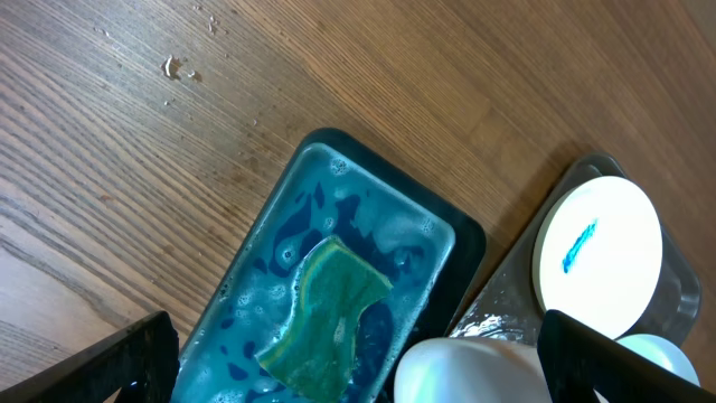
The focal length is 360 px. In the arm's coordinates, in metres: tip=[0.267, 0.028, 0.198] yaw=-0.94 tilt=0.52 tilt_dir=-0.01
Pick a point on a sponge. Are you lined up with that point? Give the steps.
Sponge: pixel (307, 359)
Spot straight below the gripper: (274, 231)
Offset right in the image ~ 0.025 m
Offset up in the image ~ -0.108 m
Image right, in the arm's axes = (cos(yaw), sin(yaw)) = (cos(-0.94), sin(-0.94)) = (0.590, -0.808)
Image up, in the arm's axes = (-sin(yaw), cos(yaw)) = (0.808, 0.590)
Move = offset right * image right + offset up * image up = 0.025 * (0.590, -0.808) + (-0.108) * (0.808, 0.590) = (-0.073, -0.084) m
Target = tip + move = (0.267, 0.028) + (-0.073, -0.084) = (0.194, -0.056) m
Length of the move = sqrt((-0.073)**2 + (-0.084)**2) = 0.111 m
Lined up (within 0.02 m)? 0.111 >= 0.02, so no
